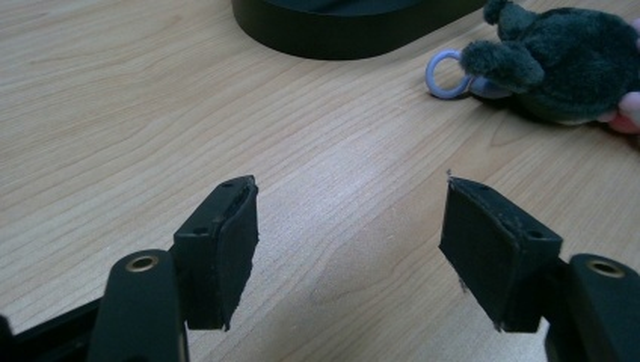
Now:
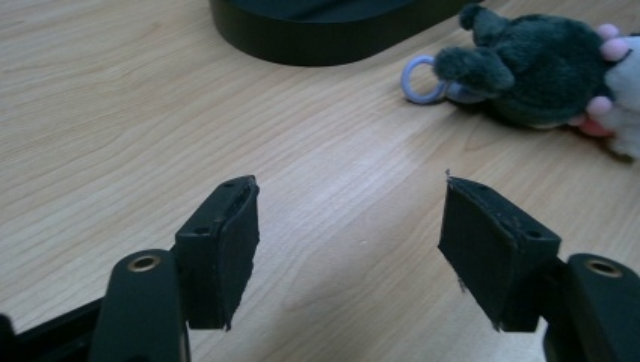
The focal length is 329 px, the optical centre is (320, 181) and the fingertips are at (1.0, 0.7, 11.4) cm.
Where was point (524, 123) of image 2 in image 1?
[551, 119]
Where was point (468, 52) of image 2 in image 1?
[497, 45]
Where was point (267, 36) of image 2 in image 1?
[290, 29]
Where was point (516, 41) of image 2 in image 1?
[547, 35]
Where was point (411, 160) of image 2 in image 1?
[436, 155]
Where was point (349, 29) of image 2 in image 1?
[373, 22]
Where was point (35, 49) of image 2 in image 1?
[59, 40]
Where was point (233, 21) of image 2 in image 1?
[253, 14]
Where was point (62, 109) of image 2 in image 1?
[87, 100]
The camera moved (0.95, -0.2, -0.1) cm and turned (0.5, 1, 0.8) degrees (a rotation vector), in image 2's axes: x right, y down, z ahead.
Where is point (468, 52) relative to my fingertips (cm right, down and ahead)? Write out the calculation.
Same point in image 1: (497, 45)
Lens distortion: small
Corrected for the turn = (497, 45) rotated by (-0.5, -1, -0.8) degrees = (487, 47)
Disparity in x = 487 − 468 = 19 px
Pixels from centre = 487 − 320 = 167 px
Depth = (focal length × move right − pixels from centre × move ahead) / disparity = (329 × 0.95 − 167 × (-0.1)) / 19 = (312.55 − (-16.7)) / 19 = 329.25 / 19 = 17.3 cm
Right of the camera = (x − centre x) × depth / focal length = (468 − 320) × 17.3 / 329 = 7.8 cm
Down from the camera = (y − centre y) × depth / focal length = (52 − 181) × 17.3 / 329 = -6.8 cm
From the fingertips = (right, down, depth) − fingertips = (7.8, -6.8, 17.3) − (1.0, 0.7, 11.4) = (6.8, -7.5, 5.9) cm
Between the fingers? no
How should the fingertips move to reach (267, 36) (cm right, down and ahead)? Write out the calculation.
Same point in image 1: (290, 29)
Lens distortion: small
Corrected for the turn = (290, 29) rotated by (-0.5, -1, -0.8) degrees = (282, 33)
Disparity in x = 282 − 267 = 15 px
Pixels from centre = 282 − 320 = -38 px
Depth = (focal length × move right − pixels from centre × move ahead) / disparity = (329 × 0.95 − (-38) × (-0.1)) / 15 = (312.55 − 3.8) / 15 = 308.75 / 15 = 20.6 cm
Right of the camera = (x − centre x) × depth / focal length = (267 − 320) × 20.6 / 329 = -3.3 cm
Down from the camera = (y − centre y) × depth / focal length = (36 − 181) × 20.6 / 329 = -9.1 cm
From the fingertips = (right, down, depth) − fingertips = (-3.3, -9.1, 20.6) − (1.0, 0.7, 11.4) = (-4.3, -9.8, 9.2) cm
Between the fingers? no
